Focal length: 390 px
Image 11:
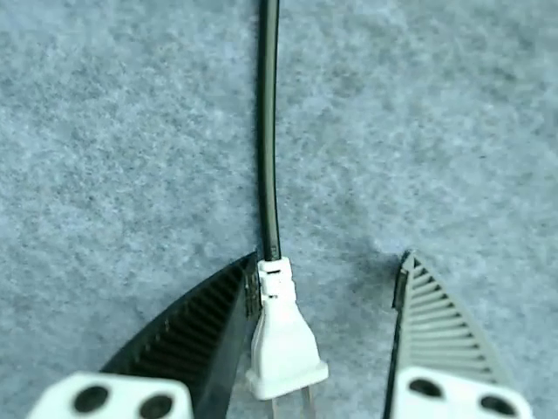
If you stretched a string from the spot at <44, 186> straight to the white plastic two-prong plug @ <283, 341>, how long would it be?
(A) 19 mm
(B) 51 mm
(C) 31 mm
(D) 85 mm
D
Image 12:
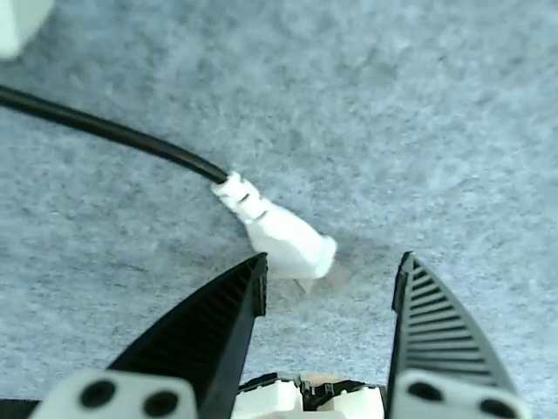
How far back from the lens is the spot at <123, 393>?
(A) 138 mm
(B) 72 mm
B
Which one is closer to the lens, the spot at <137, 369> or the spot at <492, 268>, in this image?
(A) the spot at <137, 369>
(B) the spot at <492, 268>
A
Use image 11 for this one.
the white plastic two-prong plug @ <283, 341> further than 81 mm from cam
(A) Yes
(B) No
A
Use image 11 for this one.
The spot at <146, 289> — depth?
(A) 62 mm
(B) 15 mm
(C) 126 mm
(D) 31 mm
C
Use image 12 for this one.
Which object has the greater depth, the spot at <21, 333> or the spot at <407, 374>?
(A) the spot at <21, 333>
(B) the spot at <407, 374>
A
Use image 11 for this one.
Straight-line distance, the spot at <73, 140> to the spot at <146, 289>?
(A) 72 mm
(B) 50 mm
B
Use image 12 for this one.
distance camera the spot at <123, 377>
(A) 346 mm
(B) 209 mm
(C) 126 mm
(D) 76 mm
D
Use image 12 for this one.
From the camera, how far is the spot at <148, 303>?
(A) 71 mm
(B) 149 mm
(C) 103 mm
B
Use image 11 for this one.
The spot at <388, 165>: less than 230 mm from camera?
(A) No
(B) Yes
B
